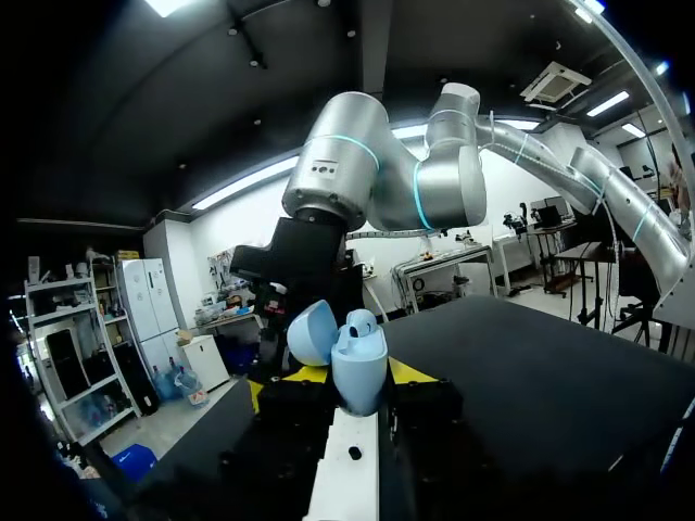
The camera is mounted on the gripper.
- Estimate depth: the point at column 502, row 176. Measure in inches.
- From the viewpoint of this photo, the point at column 502, row 176 is 114.2in away.
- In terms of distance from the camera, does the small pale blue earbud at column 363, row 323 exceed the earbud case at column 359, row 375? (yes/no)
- yes
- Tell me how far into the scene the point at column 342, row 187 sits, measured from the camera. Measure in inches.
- In camera coordinates, the point at column 342, row 187 has a depth of 8.0in.
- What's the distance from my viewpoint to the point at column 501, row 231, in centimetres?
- The distance from the camera to the point at column 501, row 231 is 291.9cm.
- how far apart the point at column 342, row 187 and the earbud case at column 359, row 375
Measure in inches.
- A string stretched from the point at column 342, row 187 to the earbud case at column 359, row 375 would measure 6.7in.
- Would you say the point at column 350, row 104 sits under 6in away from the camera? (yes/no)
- no
